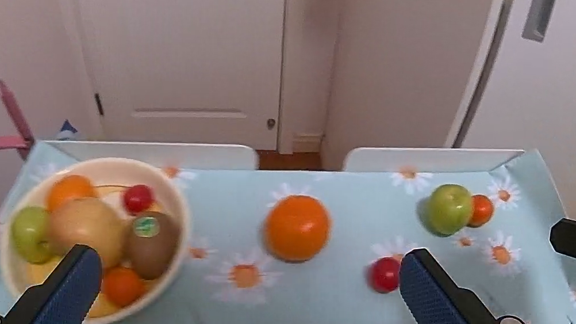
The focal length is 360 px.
1. Taking image rows numbered from the bottom, is the row of the green apple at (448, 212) minus the row of the small red fruit at (384, 272) negative or positive?
positive
2. If every pixel's x is replaced by the image width minus x, which side of the big orange at (298, 225) does the green apple land on, left or right?
left
3. If the image were rotated 180 degrees, which side of the green apple would the big orange at (298, 225) be on, right or left?
right
